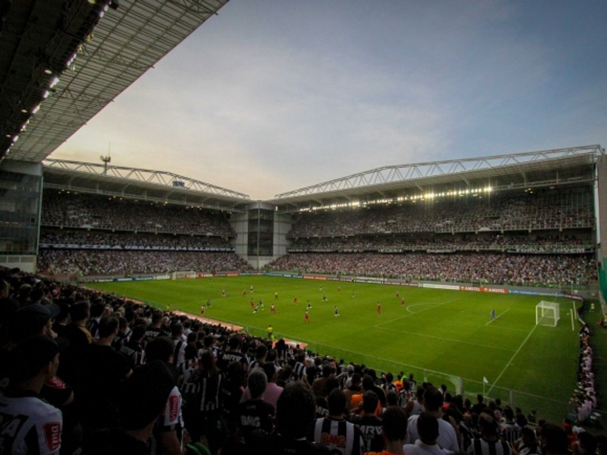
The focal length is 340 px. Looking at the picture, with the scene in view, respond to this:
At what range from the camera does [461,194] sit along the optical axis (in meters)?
53.5

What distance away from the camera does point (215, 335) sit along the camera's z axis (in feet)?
42.2

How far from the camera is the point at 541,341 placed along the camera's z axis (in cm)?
1963

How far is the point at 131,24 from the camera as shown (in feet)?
53.0

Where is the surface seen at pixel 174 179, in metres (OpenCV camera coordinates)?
(-26.33, -9.78, 70.60)

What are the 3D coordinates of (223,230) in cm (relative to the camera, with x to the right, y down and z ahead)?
(-1808, 81, 7735)

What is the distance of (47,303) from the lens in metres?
7.69

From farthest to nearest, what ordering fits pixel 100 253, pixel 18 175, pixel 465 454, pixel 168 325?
1. pixel 100 253
2. pixel 18 175
3. pixel 168 325
4. pixel 465 454

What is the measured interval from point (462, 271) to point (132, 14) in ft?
154

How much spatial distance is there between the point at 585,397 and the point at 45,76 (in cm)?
2557

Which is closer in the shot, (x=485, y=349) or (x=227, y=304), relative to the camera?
(x=485, y=349)

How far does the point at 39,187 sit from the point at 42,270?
1336cm

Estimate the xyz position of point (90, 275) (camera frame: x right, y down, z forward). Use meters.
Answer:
(-29.66, 6.69, 48.37)

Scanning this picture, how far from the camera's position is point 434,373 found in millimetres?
10904

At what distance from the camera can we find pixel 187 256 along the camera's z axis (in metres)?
66.2

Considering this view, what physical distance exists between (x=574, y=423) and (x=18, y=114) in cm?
2799

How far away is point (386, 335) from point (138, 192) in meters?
56.1

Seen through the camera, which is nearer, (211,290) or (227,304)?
(227,304)

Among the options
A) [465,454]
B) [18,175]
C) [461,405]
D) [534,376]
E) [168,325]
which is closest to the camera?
[465,454]

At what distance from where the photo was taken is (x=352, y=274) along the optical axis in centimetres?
5661

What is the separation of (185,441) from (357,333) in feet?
61.4

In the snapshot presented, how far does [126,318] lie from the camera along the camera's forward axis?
8.93m

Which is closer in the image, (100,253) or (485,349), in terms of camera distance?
(485,349)
